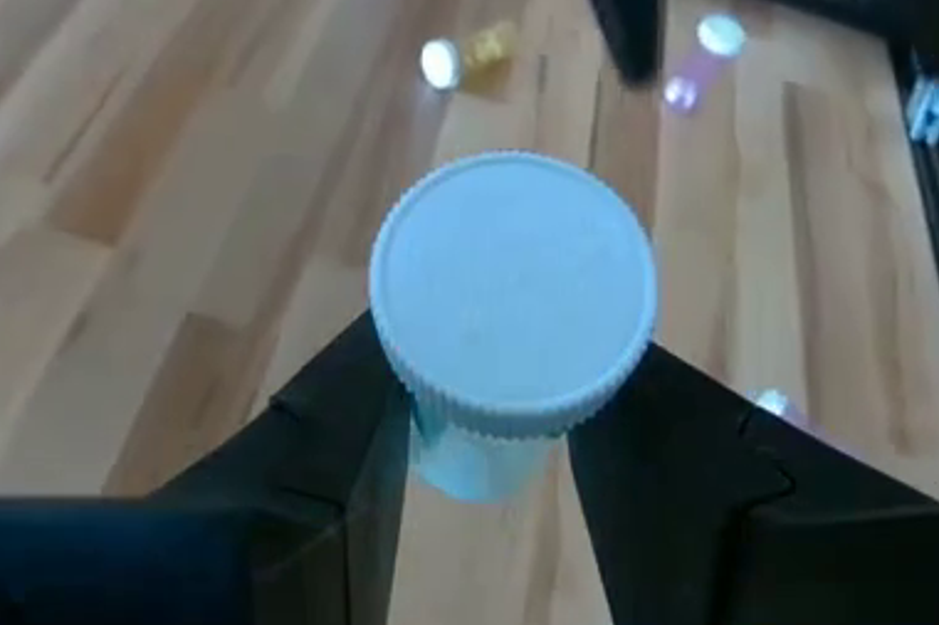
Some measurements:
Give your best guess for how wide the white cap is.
0.027 meters
